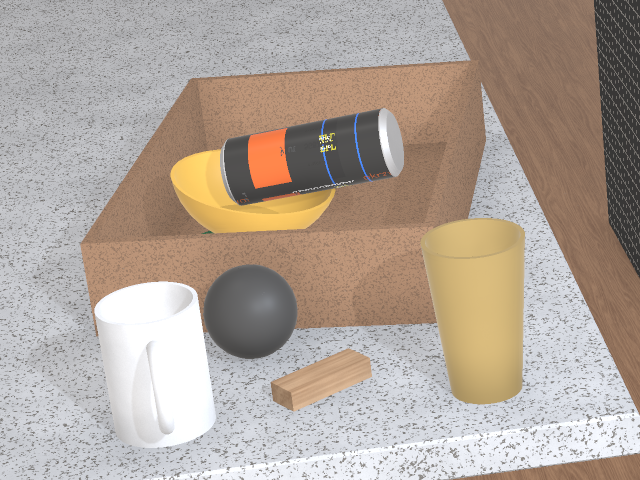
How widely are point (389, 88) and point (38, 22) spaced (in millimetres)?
692

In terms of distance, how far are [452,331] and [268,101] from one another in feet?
1.79

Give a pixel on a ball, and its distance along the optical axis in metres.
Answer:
(250, 311), 1.390 metres

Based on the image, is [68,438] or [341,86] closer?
[68,438]

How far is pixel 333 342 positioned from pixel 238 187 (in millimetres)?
167

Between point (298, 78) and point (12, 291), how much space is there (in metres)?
0.35

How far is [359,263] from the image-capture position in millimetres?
1440

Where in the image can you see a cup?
(479, 305)

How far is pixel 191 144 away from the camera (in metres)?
1.77

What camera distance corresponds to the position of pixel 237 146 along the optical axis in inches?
60.70

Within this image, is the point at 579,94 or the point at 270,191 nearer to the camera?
the point at 270,191

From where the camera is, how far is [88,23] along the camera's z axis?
2.31 metres

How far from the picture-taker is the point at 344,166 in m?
1.51

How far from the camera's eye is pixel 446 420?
4.295ft

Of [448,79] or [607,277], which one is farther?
[607,277]

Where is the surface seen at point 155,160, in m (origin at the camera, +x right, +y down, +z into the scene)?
(-0.135, -0.065, 1.653)

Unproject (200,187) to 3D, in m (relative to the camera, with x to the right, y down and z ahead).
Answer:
(-0.094, -0.041, 1.578)

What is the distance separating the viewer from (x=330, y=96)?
179.1cm

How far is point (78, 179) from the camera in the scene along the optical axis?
1.82 metres
